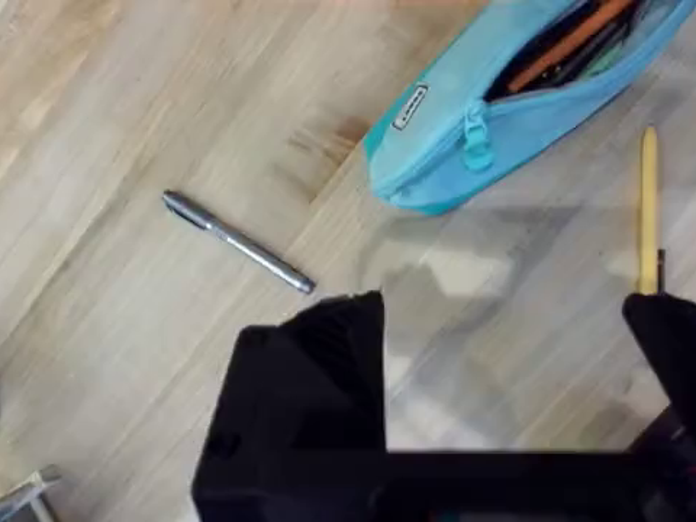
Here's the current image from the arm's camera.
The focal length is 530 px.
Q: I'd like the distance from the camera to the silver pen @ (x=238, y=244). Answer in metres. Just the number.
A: 0.421
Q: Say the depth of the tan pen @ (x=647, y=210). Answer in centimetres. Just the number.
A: 34.4
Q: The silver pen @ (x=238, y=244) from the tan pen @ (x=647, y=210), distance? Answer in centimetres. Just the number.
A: 29.8
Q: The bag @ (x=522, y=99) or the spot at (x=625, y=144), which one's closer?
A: bag @ (x=522, y=99)
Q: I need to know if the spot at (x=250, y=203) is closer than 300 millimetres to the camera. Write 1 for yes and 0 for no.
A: 0
